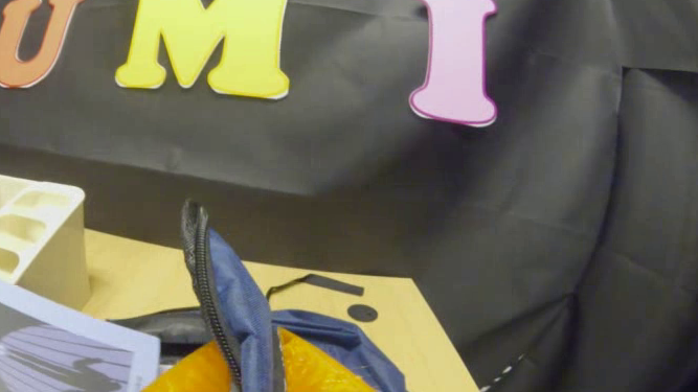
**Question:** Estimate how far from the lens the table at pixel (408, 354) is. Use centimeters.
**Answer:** The table at pixel (408, 354) sits about 46.9 centimeters away.

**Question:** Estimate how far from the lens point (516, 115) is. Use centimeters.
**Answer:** Point (516, 115) sits about 59.1 centimeters away.

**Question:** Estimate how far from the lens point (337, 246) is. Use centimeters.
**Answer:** Point (337, 246) sits about 66.5 centimeters away.

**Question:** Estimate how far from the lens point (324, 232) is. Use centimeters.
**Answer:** Point (324, 232) sits about 64.8 centimeters away.

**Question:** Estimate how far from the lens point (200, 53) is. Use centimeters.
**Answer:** Point (200, 53) sits about 55.0 centimeters away.

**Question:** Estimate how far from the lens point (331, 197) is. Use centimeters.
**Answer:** Point (331, 197) sits about 61.8 centimeters away.

